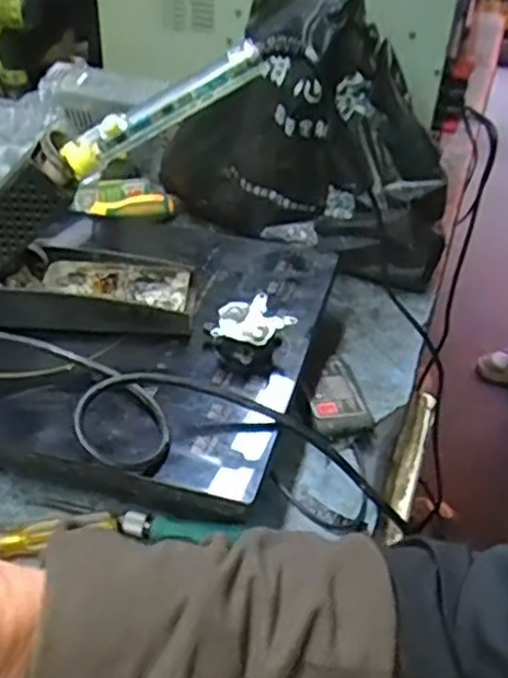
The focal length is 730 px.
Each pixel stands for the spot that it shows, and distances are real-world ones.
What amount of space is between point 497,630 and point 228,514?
17.4 cm

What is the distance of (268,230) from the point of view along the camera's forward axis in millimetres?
757

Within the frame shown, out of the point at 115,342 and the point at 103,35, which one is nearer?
the point at 115,342

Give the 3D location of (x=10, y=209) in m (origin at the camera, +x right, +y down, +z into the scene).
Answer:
(-0.171, -0.090, 0.512)

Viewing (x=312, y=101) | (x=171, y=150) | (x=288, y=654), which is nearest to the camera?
(x=288, y=654)

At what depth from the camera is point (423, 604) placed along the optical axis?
35.2 centimetres

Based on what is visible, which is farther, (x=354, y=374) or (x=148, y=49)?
(x=148, y=49)

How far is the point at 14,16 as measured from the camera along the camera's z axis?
2.616ft

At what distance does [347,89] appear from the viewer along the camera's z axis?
70.8 centimetres

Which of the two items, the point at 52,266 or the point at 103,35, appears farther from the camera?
the point at 103,35

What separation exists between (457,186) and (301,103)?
0.299m

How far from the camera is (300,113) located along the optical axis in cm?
69.0

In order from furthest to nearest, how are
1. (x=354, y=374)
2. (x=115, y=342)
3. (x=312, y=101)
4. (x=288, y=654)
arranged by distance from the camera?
1. (x=312, y=101)
2. (x=354, y=374)
3. (x=115, y=342)
4. (x=288, y=654)

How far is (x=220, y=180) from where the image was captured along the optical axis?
0.779 m

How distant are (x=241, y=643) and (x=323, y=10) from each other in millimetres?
530

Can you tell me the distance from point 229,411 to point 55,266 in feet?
0.674

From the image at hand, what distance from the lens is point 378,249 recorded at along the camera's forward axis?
706 millimetres

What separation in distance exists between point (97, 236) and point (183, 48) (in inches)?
9.28

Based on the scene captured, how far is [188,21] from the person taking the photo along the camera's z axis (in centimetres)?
83.6

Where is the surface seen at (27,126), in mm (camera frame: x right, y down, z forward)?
(-237, -221, 770)

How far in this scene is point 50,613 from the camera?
28.3 cm

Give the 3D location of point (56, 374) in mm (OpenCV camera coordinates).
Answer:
(-143, 25, 522)

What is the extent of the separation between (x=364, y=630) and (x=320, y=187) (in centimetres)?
48.5
